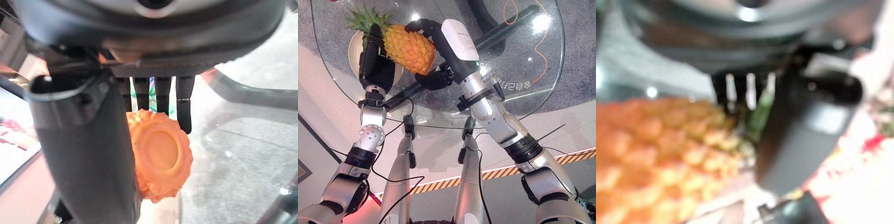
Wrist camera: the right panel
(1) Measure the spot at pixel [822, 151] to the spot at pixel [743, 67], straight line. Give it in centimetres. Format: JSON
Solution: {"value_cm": 5.2}
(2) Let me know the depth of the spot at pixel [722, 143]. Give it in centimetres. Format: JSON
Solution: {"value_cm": 10.6}
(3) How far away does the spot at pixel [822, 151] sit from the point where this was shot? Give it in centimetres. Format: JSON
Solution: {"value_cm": 6.1}
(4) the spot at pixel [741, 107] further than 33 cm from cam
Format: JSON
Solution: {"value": false}
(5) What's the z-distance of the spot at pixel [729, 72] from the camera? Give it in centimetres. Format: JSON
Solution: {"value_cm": 7.6}
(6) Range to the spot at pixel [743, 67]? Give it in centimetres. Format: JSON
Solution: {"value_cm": 6.7}
